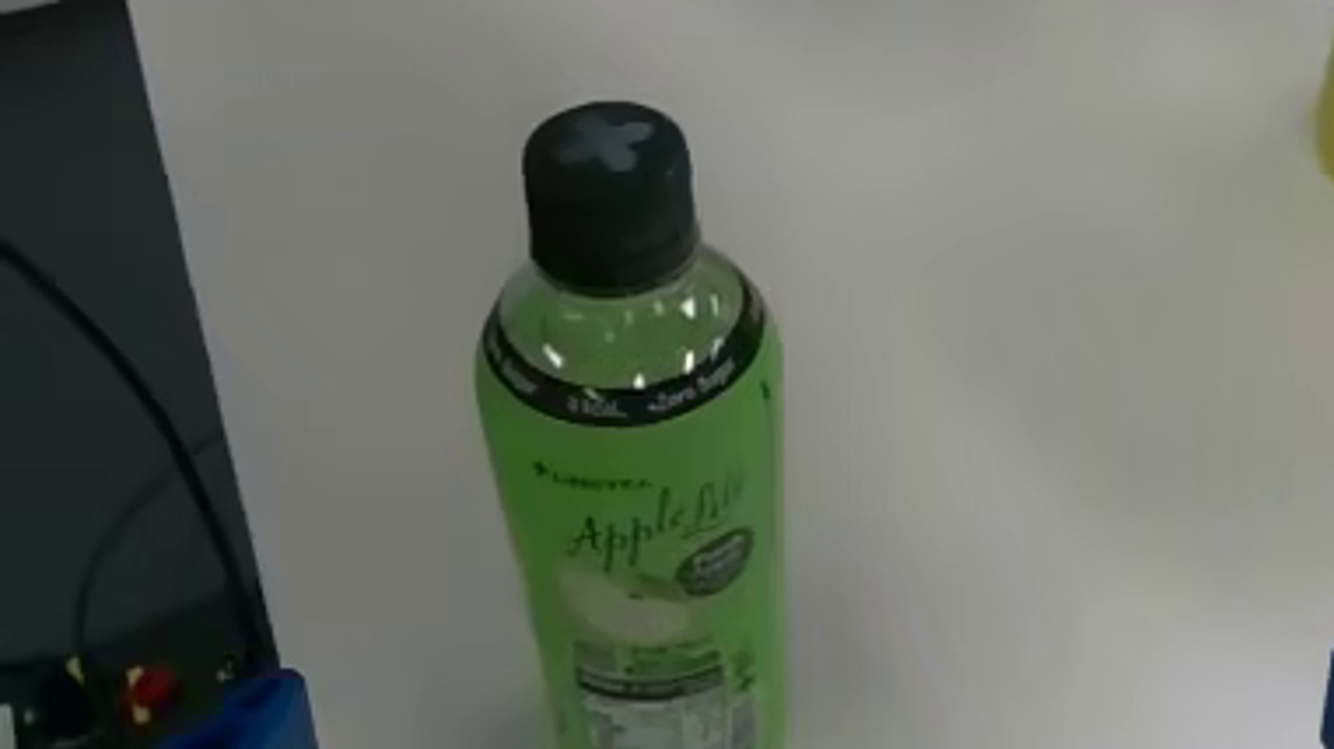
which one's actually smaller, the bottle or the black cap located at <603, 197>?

black cap

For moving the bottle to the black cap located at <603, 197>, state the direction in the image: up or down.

up

